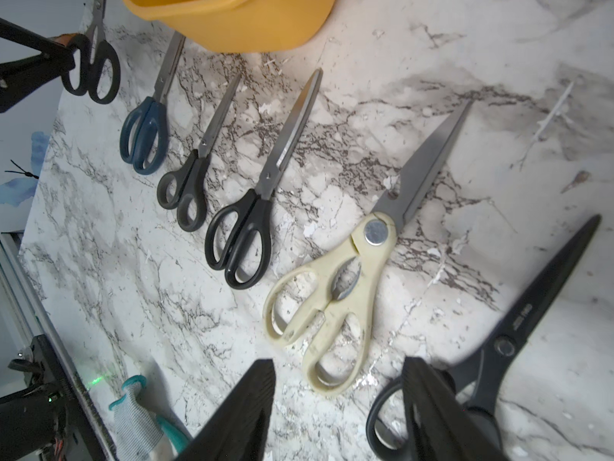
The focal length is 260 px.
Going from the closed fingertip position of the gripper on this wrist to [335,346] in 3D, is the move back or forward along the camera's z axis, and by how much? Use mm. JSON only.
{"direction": "forward", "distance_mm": 84}

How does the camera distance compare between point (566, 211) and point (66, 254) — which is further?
point (66, 254)

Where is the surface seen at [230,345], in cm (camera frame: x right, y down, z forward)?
(-6.4, 9.1, 22.7)

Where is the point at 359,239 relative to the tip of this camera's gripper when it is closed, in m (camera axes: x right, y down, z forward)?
(0.024, -0.045, 0.064)

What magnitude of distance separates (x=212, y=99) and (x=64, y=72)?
0.12 metres

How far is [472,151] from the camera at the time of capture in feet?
0.45

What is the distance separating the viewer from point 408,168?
0.491 feet

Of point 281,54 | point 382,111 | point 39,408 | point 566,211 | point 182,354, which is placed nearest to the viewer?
point 566,211

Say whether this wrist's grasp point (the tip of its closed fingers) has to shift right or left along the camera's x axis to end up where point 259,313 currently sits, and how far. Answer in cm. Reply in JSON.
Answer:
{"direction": "left", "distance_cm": 4.6}

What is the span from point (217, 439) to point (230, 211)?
6.78 inches

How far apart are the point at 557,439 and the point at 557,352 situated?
0.04 meters

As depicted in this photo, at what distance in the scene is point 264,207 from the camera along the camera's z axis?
19.9cm

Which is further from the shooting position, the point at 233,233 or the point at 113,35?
the point at 113,35

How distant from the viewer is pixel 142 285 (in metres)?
0.29

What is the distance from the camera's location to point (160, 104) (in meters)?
0.27

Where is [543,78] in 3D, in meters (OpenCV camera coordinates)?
(0.121, -0.072, 0.121)

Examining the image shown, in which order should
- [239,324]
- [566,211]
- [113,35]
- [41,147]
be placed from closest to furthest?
[566,211] → [239,324] → [113,35] → [41,147]

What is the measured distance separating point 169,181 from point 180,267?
0.252 feet

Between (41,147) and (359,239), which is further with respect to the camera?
(41,147)

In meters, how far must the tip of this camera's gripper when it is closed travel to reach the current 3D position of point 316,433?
0.13

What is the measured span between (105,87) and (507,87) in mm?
400

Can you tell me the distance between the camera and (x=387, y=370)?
161 millimetres

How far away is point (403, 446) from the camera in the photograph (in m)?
0.15

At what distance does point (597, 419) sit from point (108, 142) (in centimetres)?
45.6

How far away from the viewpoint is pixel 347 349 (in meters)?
0.17

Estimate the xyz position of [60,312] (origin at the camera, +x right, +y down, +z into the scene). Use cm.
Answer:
(-32.7, 10.1, 37.5)

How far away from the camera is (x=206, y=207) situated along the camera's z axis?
0.791ft
